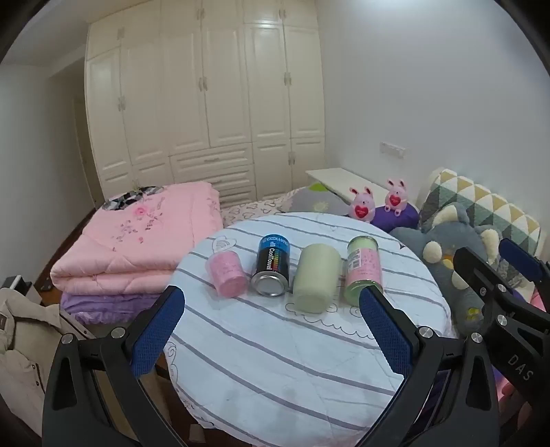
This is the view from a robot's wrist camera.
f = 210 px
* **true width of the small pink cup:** 5.5 centimetres
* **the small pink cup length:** 8.5 centimetres
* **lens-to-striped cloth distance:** 23.4 centimetres
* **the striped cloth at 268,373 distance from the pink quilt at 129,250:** 79.9 centimetres
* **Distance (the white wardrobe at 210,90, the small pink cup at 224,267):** 179.5 centimetres
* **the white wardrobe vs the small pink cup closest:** The small pink cup
